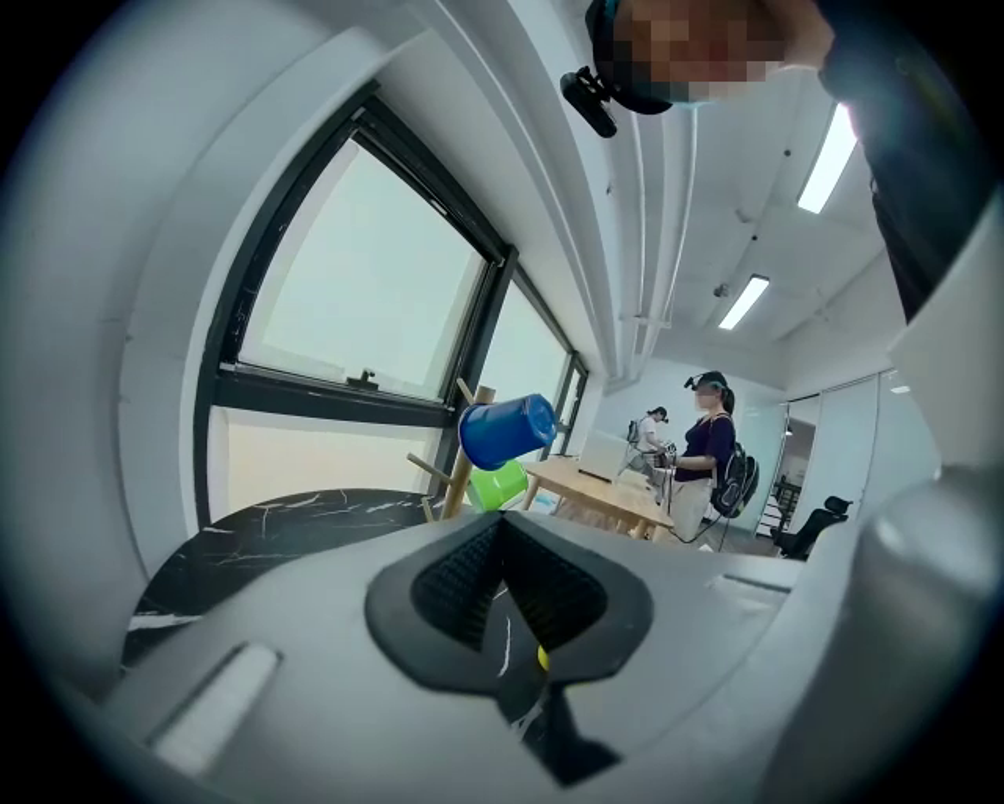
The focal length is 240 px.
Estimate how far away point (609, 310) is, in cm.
187.6
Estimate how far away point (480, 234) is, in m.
0.90
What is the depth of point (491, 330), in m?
1.12
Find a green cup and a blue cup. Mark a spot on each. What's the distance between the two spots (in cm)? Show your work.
Green cup: at (490, 490), depth ≈ 28.7 cm
Blue cup: at (496, 434), depth ≈ 21.0 cm
Offset across the image ≈ 8.7 cm
Depth offset = 28.7 - 21.0 = 7.7 cm
Straight-line distance = √(offset across the image² + depth offset²) = √(8.7² + 7.7²) = 11.6 cm
